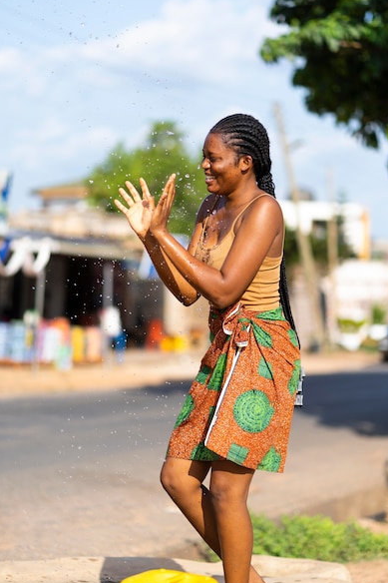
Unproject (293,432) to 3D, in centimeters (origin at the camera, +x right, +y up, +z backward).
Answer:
(127, -179, -1231)

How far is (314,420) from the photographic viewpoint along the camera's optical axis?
1385cm

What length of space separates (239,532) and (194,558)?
2398mm

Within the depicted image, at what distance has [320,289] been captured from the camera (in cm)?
4793

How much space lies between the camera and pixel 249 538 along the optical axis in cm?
335

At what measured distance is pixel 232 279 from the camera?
126 inches

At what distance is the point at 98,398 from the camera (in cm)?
1713

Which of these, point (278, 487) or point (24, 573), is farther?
point (278, 487)

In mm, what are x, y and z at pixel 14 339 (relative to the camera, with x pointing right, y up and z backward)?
(-3959, -1067, -21366)

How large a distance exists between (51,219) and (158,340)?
646 cm

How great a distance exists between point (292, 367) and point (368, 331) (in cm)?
4530

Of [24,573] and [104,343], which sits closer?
[24,573]

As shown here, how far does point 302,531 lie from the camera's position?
5.50 m

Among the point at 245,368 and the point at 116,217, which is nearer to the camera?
the point at 245,368

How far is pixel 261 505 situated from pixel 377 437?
16.4 ft

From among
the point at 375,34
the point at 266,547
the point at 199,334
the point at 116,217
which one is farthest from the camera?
the point at 116,217

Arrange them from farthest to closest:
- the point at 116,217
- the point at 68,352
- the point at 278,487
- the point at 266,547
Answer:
the point at 116,217, the point at 68,352, the point at 278,487, the point at 266,547

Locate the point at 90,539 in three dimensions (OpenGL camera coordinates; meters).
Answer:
(-0.62, -1.47, -5.77)

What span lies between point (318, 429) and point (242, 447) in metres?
9.69

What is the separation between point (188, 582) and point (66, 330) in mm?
18634

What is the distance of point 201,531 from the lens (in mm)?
3541

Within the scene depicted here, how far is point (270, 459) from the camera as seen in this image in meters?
3.34

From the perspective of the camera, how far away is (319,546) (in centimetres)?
538
